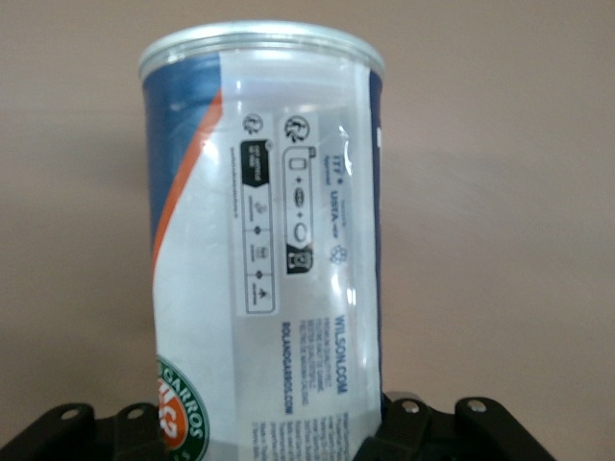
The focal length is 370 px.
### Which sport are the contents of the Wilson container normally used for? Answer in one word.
Tennis

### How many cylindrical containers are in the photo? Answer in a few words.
One container

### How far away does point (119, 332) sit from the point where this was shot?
about 25.5 cm

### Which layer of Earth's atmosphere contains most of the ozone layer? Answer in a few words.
The stratosphere

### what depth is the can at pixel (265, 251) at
about 8.7 cm

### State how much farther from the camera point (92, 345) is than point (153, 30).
about 3.5 cm

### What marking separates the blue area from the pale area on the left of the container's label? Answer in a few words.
A curved orange stripe

